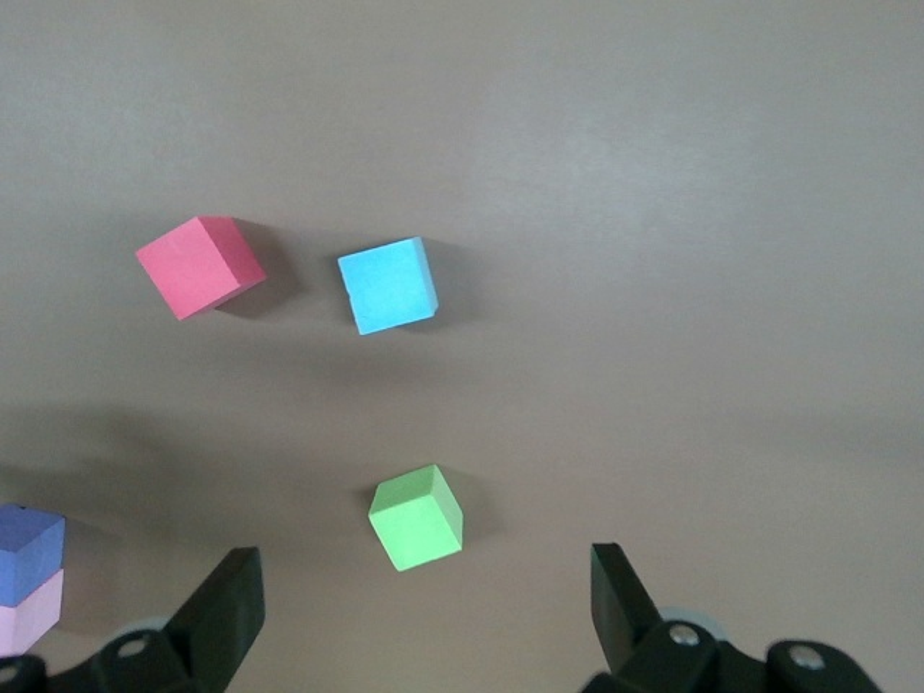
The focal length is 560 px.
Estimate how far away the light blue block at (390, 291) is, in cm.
41.5
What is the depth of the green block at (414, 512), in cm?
49.0
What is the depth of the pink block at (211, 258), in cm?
43.6
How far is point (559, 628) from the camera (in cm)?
55.3
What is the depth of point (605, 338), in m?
0.485
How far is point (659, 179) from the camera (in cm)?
45.4
